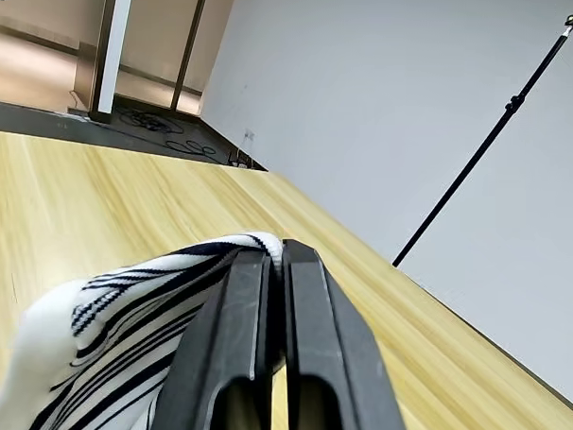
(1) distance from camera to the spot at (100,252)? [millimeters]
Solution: Approximately 394 mm
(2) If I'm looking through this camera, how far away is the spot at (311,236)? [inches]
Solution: Approximately 28.5 in
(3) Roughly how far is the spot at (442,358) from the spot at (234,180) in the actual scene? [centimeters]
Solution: Approximately 63.6 cm
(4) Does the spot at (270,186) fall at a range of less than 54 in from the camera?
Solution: Yep
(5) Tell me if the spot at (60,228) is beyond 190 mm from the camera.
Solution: Yep
